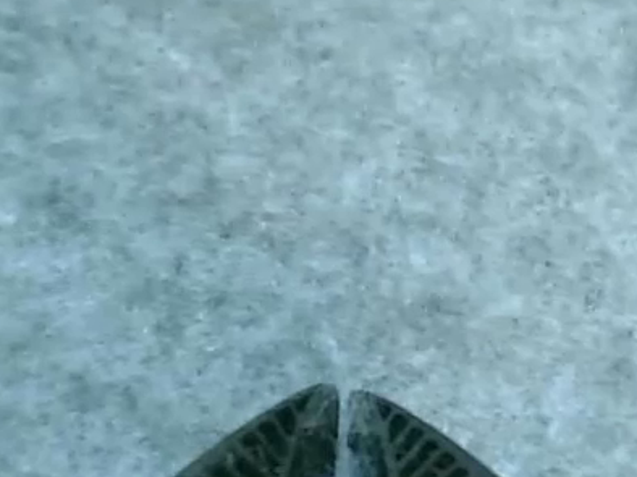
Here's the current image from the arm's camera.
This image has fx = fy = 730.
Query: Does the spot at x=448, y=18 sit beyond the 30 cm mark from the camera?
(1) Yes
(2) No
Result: 2
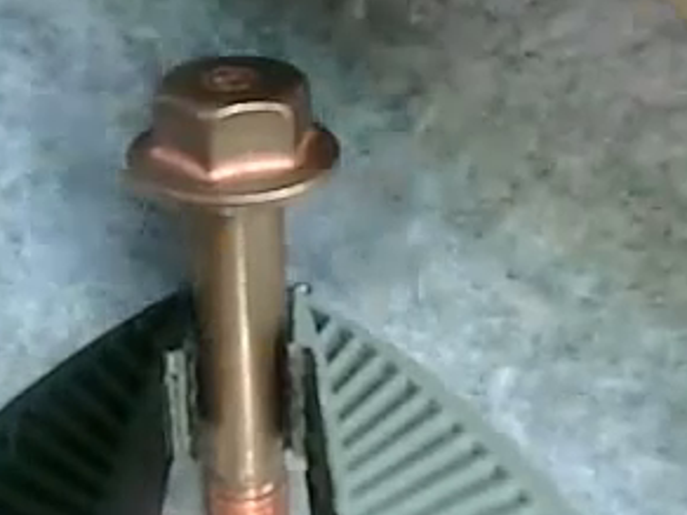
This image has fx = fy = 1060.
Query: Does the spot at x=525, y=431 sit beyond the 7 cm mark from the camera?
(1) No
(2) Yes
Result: 2
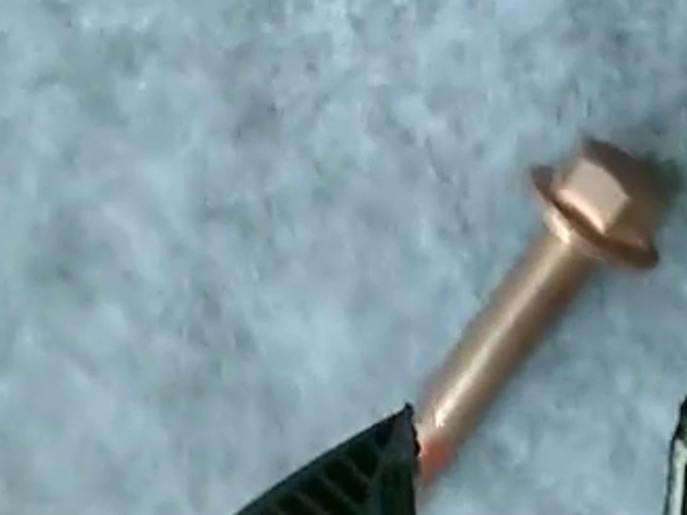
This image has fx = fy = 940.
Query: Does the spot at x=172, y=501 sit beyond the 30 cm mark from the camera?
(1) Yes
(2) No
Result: 2
